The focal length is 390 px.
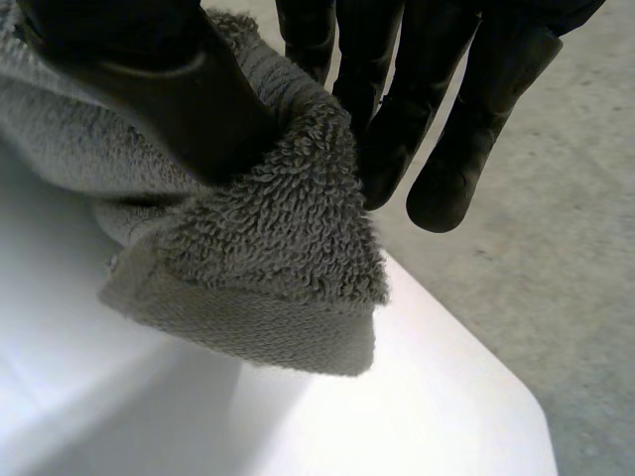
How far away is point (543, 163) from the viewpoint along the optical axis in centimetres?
55.2

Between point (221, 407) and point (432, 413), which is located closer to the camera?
point (221, 407)

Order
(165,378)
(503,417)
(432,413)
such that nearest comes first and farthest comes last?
(165,378) < (432,413) < (503,417)

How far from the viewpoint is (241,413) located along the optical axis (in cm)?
26.3

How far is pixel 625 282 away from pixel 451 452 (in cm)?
37.5

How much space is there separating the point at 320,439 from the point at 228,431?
0.249 feet

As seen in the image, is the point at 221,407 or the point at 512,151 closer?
the point at 221,407

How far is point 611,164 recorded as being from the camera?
0.520 metres

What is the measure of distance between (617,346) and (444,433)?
35.6 cm

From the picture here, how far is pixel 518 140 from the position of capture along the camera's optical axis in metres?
0.559

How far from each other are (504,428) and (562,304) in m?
0.218

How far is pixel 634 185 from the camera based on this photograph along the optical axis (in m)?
0.515

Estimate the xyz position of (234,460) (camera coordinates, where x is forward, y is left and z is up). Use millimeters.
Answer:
(237, 49, -138)

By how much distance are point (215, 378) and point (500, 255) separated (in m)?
0.493

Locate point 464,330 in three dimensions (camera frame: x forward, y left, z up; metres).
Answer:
(0.629, -0.244, -0.155)

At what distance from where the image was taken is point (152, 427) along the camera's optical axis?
0.724 ft

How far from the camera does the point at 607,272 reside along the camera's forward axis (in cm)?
54.7

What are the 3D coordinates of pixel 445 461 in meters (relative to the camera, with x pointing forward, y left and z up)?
(0.358, -0.122, -0.210)

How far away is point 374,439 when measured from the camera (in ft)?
1.052

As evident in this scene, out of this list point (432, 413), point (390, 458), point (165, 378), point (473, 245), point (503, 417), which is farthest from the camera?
point (473, 245)

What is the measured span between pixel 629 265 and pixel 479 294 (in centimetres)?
20.0

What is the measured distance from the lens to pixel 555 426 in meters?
0.621
